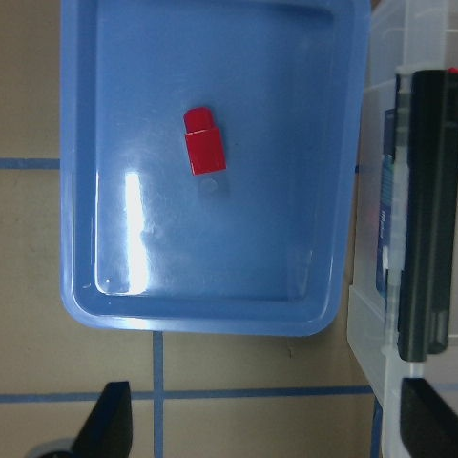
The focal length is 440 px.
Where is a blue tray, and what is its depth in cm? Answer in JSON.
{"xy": [233, 250], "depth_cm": 41.4}
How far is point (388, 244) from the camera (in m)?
0.298
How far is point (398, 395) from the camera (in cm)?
30.6
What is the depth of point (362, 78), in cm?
37.0
